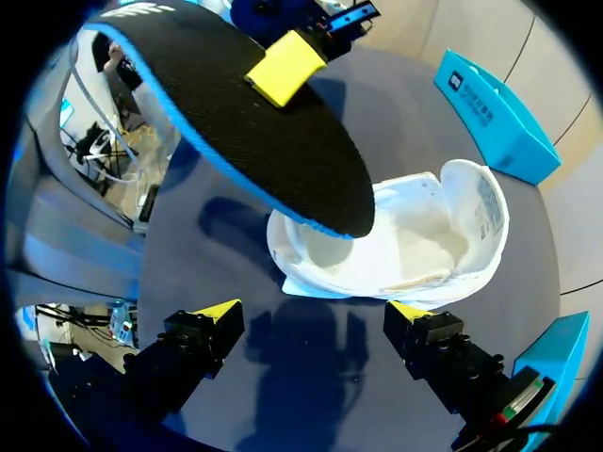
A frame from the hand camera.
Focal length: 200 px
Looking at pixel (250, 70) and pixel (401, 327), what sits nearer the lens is pixel (250, 70).
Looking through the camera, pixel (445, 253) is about 211 millimetres away.
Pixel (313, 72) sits 75 millimetres from the camera.
